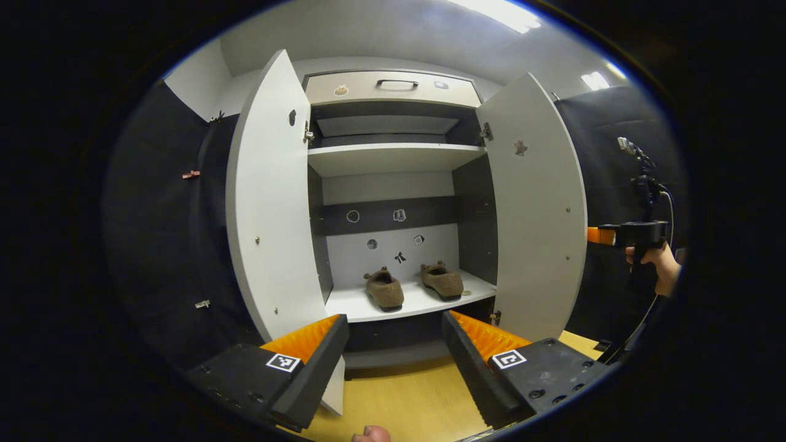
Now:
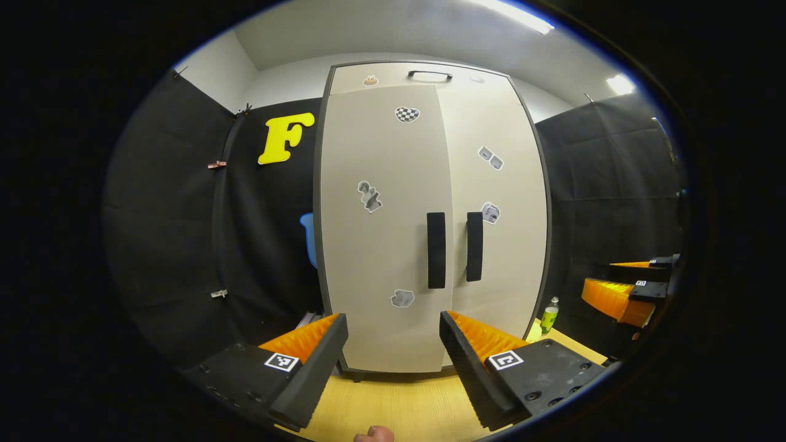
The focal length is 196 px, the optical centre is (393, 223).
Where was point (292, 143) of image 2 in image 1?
hidden
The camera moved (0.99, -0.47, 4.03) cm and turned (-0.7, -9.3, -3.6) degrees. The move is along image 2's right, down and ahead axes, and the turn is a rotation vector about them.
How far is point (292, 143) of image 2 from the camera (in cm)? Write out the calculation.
Same point in image 1: hidden, so can't triangulate
Depth ~ 82.3 cm
